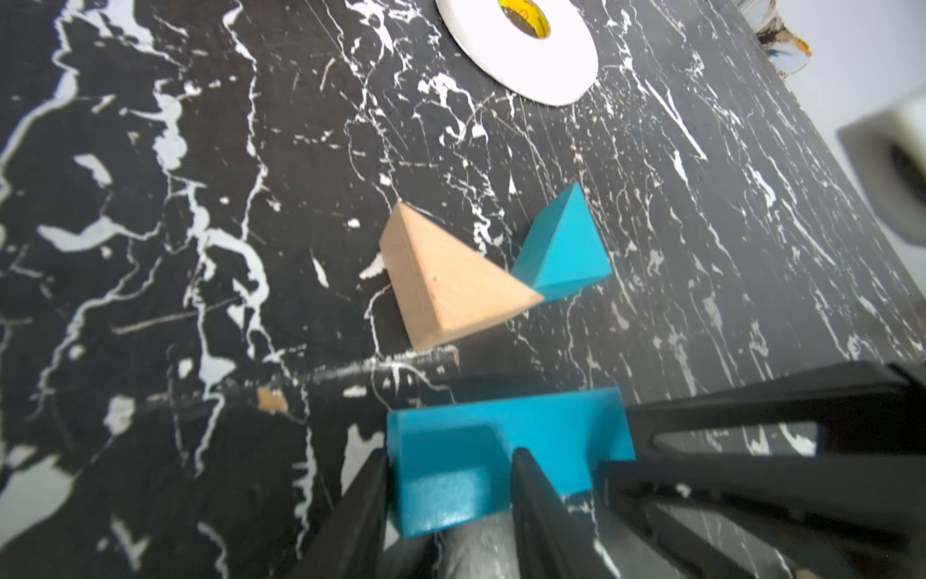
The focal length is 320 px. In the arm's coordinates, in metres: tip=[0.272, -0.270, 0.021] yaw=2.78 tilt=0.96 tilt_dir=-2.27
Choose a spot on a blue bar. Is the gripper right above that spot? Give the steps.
Blue bar: pixel (501, 426)
Going straight down, the gripper lands at: (453, 465)
Gap right in the image ≈ 0.009 m
Gap up in the image ≈ 0.010 m
Image right, in the arm's axes = (cos(yaw), sin(yaw)) = (cos(2.78), sin(2.78)) = (-0.935, 0.354)
Image up, in the arm's axes = (-sin(yaw), cos(yaw)) = (-0.354, -0.935)
Move = gap right * image right + gap up * image up = 0.009 * (-0.935, 0.354) + 0.010 * (-0.354, -0.935) = (-0.012, -0.006) m
New position = tip + move = (0.272, -0.270) + (-0.012, -0.006) = (0.260, -0.276) m
Length of the move = sqrt((-0.012)^2 + (-0.006)^2) = 0.013 m
Lined up (within 0.02 m)? 0.013 < 0.02, so yes
